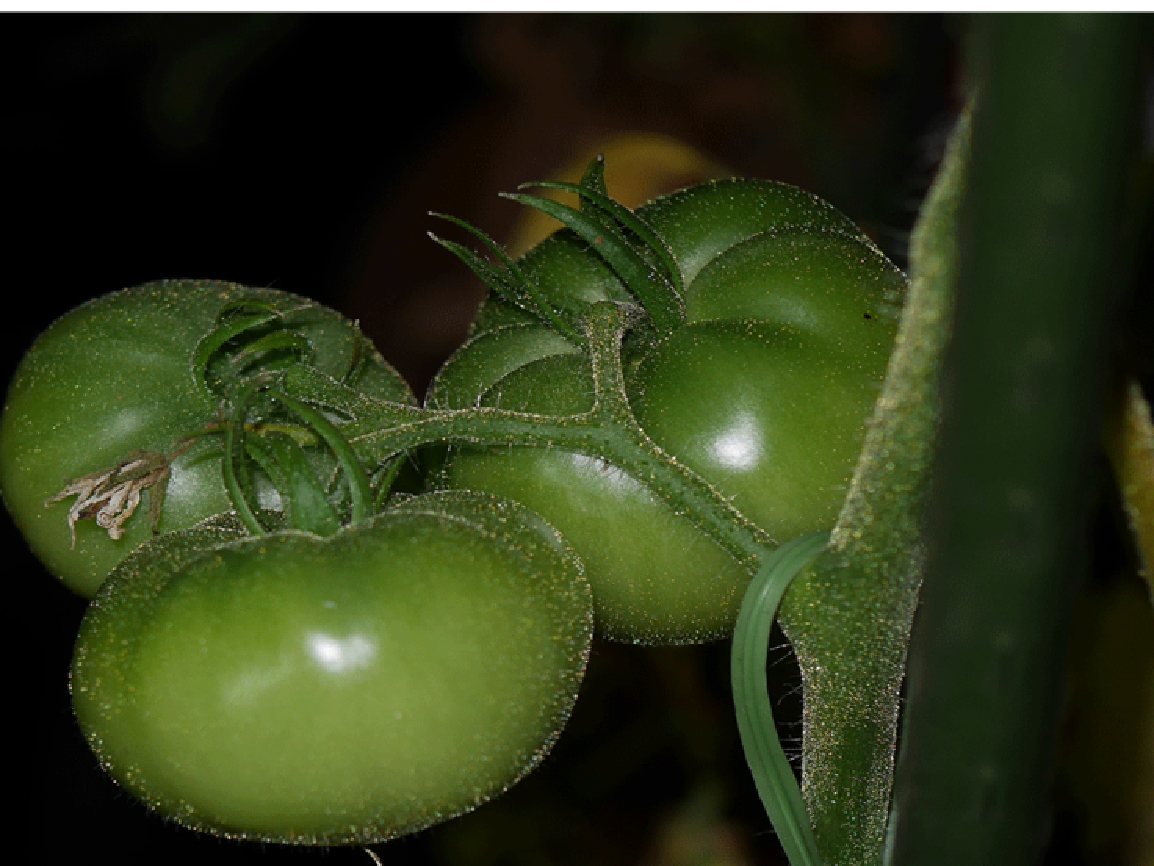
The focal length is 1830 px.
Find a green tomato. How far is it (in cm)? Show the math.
Position in the image: (337, 671)
Opposite edges: (77, 710), (586, 627)
Apparent size = sqrt((586 - 77)^2 + (710 - 627)^2) = 516 px
Real size: about 6.5 cm
Distance from the camera = focal length * real size / apparent size = 1830 * 6.5 / 516 = 23.1 cm
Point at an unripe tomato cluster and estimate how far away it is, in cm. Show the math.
Position in the image: (457, 580)
Opposite edges: (80, 644), (894, 329)
Apparent size = sqrt((894 - 80)^2 + (644 - 329)^2) = 873 px
Real size: about 11.8 cm
Distance from the camera = focal length * real size / apparent size = 1830 * 11.8 / 873 = 24.7 cm
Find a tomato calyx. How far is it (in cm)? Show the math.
Position in the image: (603, 240)
Opposite edges: (429, 237), (680, 274)
Apparent size = sqrt((680 - 429)^2 + (274 - 237)^2) = 254 px
Real size: about 3.6 cm
Distance from the camera = focal length * real size / apparent size = 1830 * 3.6 / 254 = 25.9 cm
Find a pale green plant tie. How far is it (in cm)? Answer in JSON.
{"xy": [788, 793], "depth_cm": 23.5}
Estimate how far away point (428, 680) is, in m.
0.227
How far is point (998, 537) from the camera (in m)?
0.184
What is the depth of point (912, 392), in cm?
20.9
